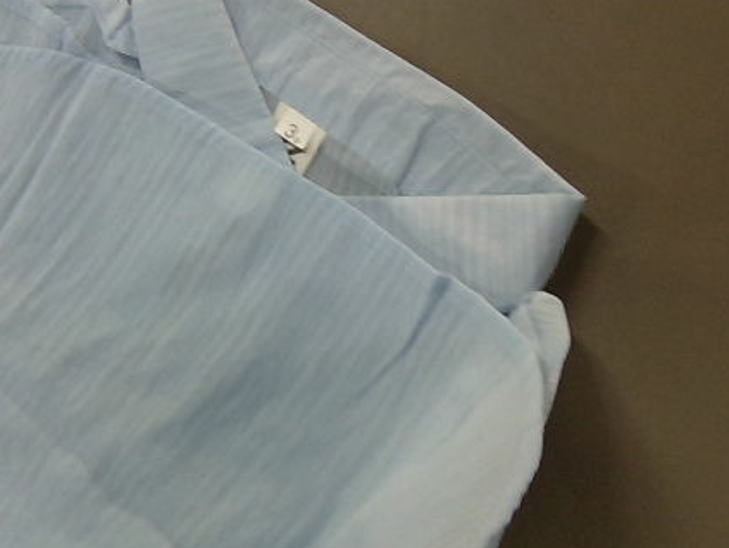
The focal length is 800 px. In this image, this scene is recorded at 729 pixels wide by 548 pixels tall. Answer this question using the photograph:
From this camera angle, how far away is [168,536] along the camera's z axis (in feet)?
1.048

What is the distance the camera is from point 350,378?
12.08 inches

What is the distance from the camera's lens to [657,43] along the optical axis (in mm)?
298

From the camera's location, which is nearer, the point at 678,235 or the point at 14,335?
the point at 678,235

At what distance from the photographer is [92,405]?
1.098 feet

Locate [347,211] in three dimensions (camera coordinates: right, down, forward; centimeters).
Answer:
(-0.7, -2.5, 31.2)

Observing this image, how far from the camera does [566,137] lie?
0.303m

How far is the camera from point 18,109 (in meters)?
0.356

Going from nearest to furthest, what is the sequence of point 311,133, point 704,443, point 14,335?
point 704,443
point 311,133
point 14,335

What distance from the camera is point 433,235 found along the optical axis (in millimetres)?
307

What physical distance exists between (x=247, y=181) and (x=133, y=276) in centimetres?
6.5

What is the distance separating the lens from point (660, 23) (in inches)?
11.77

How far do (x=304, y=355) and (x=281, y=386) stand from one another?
16mm

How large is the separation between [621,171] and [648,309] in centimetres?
5.2

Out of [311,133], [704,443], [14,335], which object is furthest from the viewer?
[14,335]

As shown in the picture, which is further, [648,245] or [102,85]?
[102,85]

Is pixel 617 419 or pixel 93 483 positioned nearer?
pixel 617 419

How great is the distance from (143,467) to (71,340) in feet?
0.210

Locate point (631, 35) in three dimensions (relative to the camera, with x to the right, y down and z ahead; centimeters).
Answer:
(9.9, -8.9, 30.1)

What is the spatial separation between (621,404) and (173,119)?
0.213m

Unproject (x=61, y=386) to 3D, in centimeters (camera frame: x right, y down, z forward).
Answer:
(-13.0, 4.9, 33.8)

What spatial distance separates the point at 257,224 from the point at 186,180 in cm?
3.9

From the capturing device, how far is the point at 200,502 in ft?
1.043
